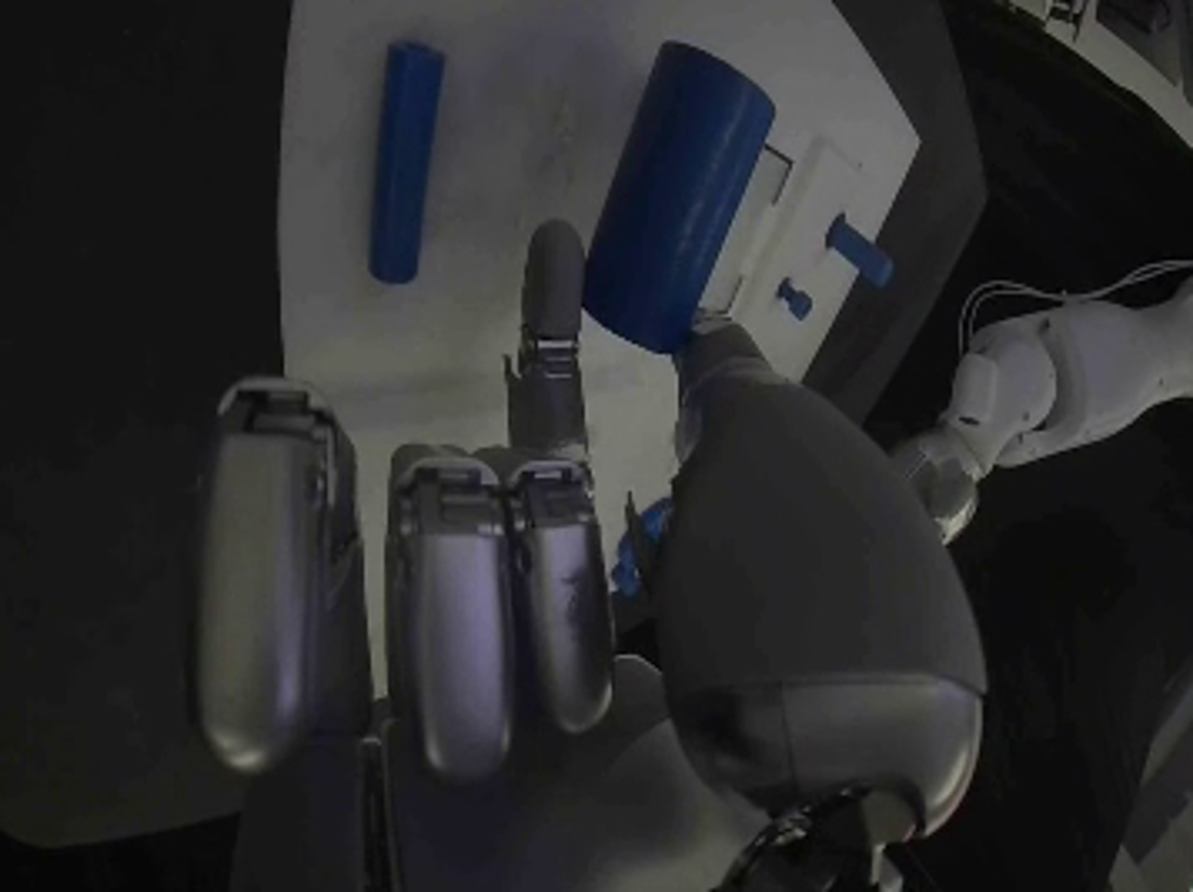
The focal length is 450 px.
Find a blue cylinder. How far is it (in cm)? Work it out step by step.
Location: (412, 85)
Opposite edges: (393, 283), (417, 43)
Size in pixels = sqrt((417 - 393)^2 + (283 - 43)^2) = 241 px
Physical size: about 5.1 cm
Distance = focal length * physical size / size in pixels = 450 * 5.1 / 241 = 9.5 cm
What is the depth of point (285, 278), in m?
0.108
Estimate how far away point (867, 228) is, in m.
0.300
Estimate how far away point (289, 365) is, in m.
0.120
